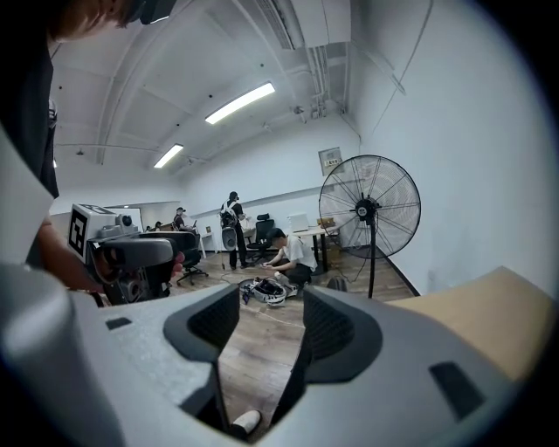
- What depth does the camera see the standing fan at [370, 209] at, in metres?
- 0.83 meters
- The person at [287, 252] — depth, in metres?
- 1.78 meters
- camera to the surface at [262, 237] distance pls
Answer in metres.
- 3.36 meters
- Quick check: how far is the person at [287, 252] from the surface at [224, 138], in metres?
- 3.31 meters
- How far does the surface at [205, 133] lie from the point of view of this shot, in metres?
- 2.71 meters
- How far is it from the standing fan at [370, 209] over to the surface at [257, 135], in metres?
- 3.36 meters
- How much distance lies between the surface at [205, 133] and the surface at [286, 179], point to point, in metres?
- 2.34 meters
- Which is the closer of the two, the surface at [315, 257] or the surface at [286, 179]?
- the surface at [315, 257]
